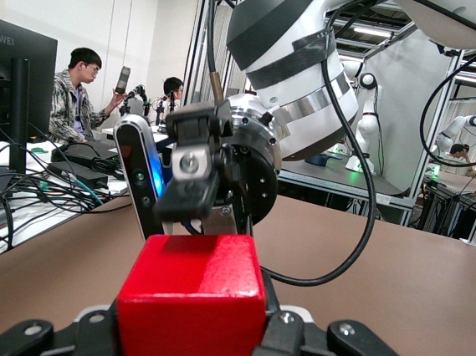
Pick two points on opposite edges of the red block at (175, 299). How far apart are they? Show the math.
Physical size ≈ 5.0 cm
Edge pixels: (117, 299), (264, 299)
Size in pixels = 264 - 117 = 147 px
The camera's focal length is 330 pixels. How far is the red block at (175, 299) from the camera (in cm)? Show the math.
Depth = focal length × physical size / size in pixels = 330 × 5.0 / 147 = 11.2 cm
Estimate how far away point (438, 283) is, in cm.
79.7
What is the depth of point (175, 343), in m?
0.111
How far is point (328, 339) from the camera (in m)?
0.109
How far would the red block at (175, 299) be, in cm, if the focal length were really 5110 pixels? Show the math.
Depth = focal length × physical size / size in pixels = 5110 × 5.0 / 147 = 173.8 cm
